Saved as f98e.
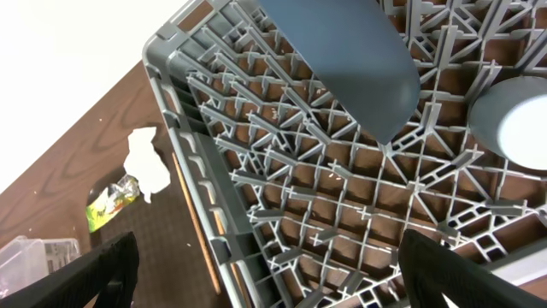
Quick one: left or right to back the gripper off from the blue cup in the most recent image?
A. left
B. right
A
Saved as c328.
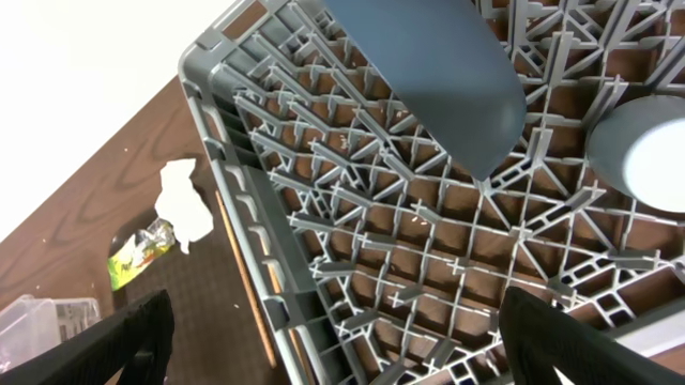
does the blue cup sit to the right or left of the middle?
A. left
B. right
B
